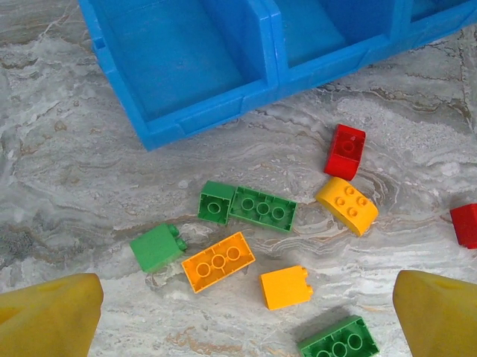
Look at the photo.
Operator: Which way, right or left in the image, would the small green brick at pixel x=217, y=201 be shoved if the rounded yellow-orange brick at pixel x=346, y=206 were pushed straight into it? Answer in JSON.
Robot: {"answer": "left"}
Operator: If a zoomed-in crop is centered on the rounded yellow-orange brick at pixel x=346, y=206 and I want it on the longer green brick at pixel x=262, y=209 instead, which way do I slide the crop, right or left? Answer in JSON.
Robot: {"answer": "left"}
